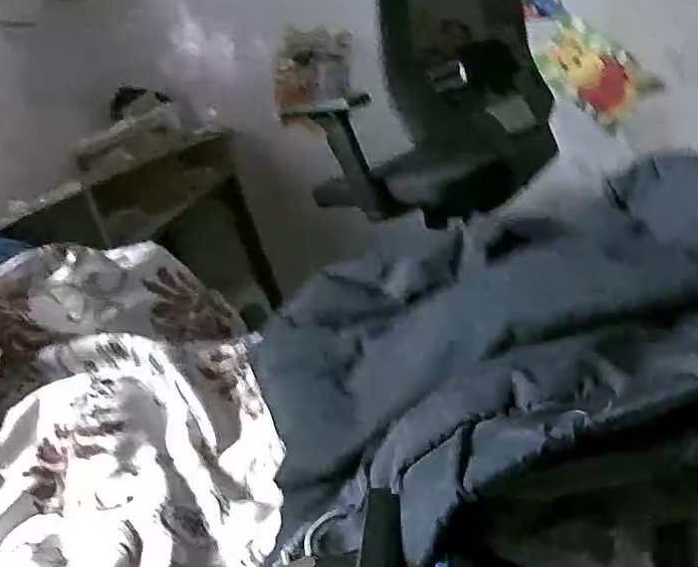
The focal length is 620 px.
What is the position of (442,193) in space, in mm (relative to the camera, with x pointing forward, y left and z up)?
(1168, -177, 175)

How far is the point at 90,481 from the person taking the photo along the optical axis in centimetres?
45.3

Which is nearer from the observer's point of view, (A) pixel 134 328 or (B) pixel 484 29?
(A) pixel 134 328

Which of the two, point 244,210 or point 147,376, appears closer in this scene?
point 147,376

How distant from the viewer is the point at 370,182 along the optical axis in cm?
120.5

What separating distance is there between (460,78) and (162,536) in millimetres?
989

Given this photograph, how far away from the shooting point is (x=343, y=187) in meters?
1.309

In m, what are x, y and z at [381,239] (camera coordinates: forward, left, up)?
(2.080, -0.108, 0.150)

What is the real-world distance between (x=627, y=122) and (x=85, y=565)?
204.9 cm

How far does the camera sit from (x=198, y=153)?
1687mm

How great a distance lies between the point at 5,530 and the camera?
452mm

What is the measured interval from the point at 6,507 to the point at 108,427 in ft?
0.442

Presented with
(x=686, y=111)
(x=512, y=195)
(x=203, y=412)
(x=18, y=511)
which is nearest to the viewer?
(x=18, y=511)

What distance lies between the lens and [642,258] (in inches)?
15.92

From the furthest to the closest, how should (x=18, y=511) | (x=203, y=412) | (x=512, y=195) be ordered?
1. (x=512, y=195)
2. (x=203, y=412)
3. (x=18, y=511)

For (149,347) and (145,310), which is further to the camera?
(145,310)

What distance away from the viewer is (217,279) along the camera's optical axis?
212.4 cm

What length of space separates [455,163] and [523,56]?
0.341m

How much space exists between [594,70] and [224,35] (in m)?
1.220

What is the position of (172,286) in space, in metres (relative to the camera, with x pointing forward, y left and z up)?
(0.775, 0.229, -0.001)

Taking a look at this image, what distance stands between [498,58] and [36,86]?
1229mm

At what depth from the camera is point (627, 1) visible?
1.773 meters

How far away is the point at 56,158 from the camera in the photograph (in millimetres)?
1547
